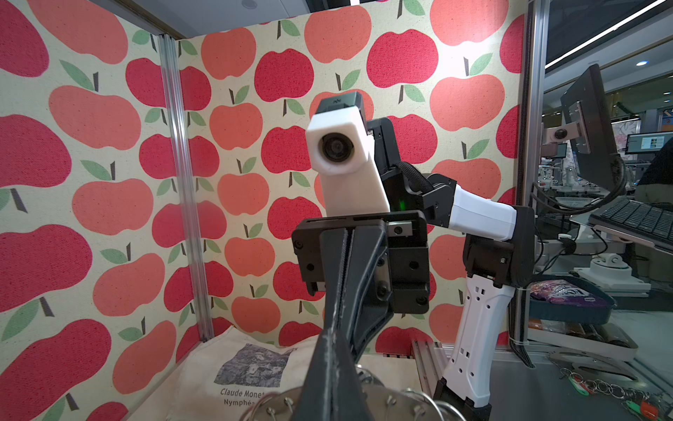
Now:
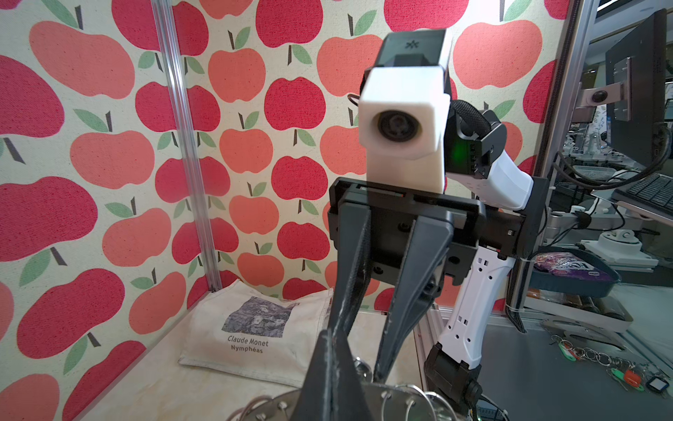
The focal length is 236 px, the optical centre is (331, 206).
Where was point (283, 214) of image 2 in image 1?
[279, 254]
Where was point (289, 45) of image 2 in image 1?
[284, 99]
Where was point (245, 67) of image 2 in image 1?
[244, 118]
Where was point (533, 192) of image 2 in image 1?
[518, 221]
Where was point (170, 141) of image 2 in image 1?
[169, 187]
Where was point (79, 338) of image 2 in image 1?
[56, 400]
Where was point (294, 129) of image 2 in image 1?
[290, 172]
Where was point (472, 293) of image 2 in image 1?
[472, 324]
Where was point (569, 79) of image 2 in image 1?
[532, 120]
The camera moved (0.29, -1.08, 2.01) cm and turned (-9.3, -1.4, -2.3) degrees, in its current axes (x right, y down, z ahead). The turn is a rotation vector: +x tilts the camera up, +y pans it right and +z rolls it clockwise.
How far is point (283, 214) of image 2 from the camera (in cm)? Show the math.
Match in image 1: (279, 254)
Lens distortion: small
Without the rotation = (279, 254) rotated by (9.3, 1.4, 2.3) degrees = (285, 213)
Parallax in x = 285 - 283 = 2 px, too small to triangulate
Estimated depth: about 79.3 cm
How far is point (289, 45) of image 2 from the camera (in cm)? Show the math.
Match in image 1: (284, 99)
Lens distortion: small, but non-square pixels can throw off triangulation
Estimated depth: about 63.8 cm
